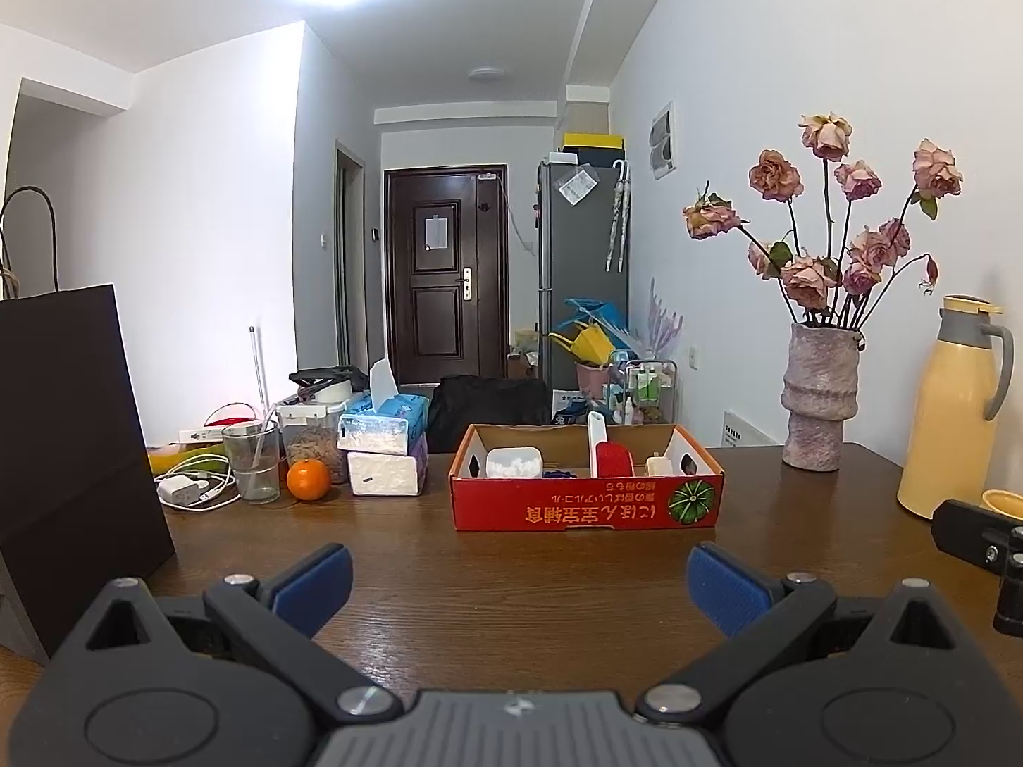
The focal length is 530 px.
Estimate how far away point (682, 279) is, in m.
2.232
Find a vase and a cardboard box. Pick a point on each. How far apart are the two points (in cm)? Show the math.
Vase: at (819, 394), depth ≈ 74.0 cm
Cardboard box: at (686, 499), depth ≈ 60.4 cm
Gap in the image plane ≈ 30.6 cm
Depth gap = 74.0 − 60.4 = 13.6 cm
Distance = √(gap in the image plane² + depth gap²) = √(30.6² + 13.6²) = 33.5 cm
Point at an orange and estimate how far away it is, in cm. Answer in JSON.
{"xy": [306, 480], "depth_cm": 68.0}
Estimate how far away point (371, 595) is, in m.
0.485
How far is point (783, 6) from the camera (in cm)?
101.2
